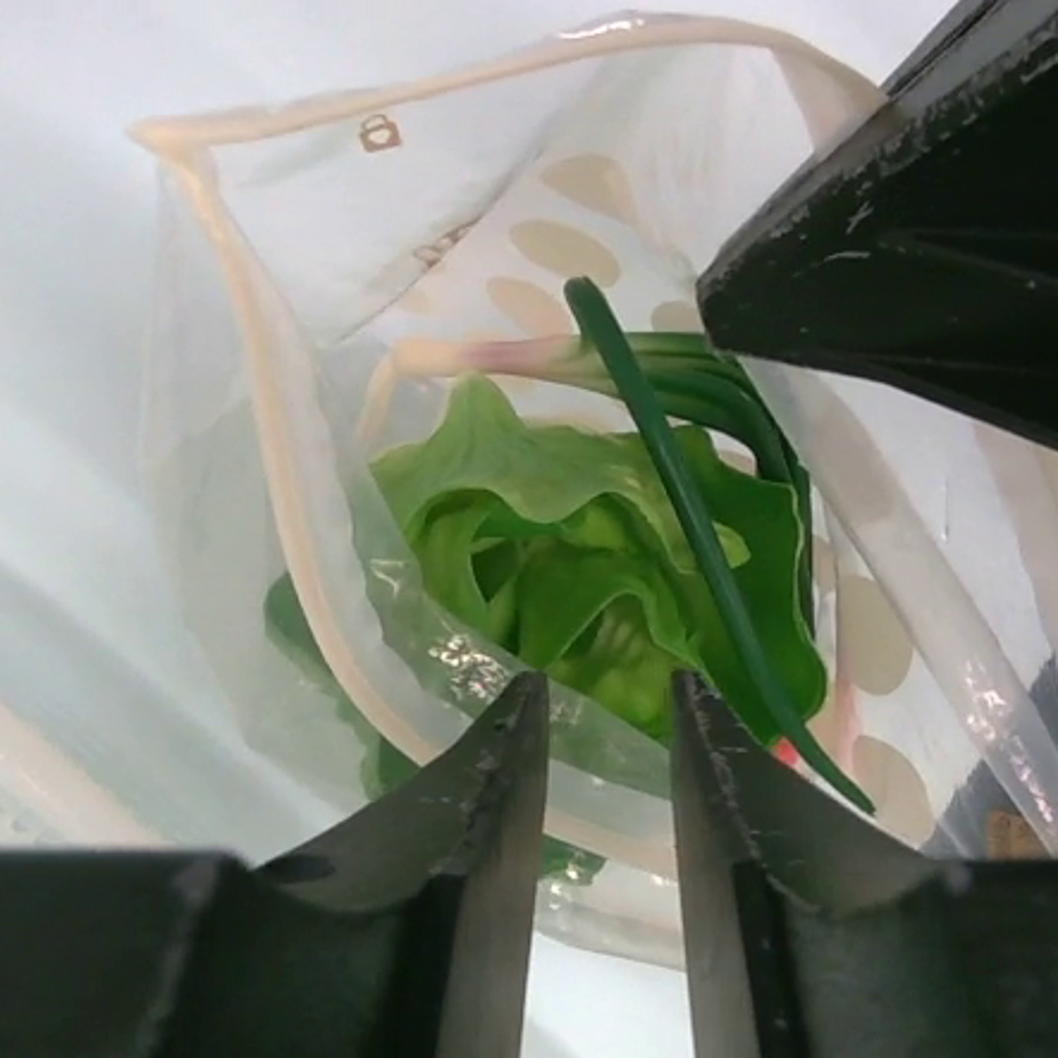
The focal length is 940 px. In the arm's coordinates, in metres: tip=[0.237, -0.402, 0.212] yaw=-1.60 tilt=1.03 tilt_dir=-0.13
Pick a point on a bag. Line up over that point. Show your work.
Bag: pixel (352, 225)
Going straight down, the gripper lands at: (572, 682)
Error right in the image ≈ -0.066 m
Error up in the image ≈ 0.168 m
Image right, in the arm's axes = (cos(yaw), sin(yaw)) = (cos(-1.60), sin(-1.60)) = (-0.029, -1.000)
Image up, in the arm's axes = (-sin(yaw), cos(yaw)) = (1.000, -0.029)
Move = error right · image right + error up · image up = -0.066 · (-0.029, -1.000) + 0.168 · (1.000, -0.029) = (0.170, 0.061) m
Goal = tip + move = (0.237, -0.402) + (0.170, 0.061) = (0.407, -0.341) m
Distance to move = √(0.170² + 0.061²) = 0.181 m
Lined up already (within 0.02 m)? 0.181 ≥ 0.02, so no
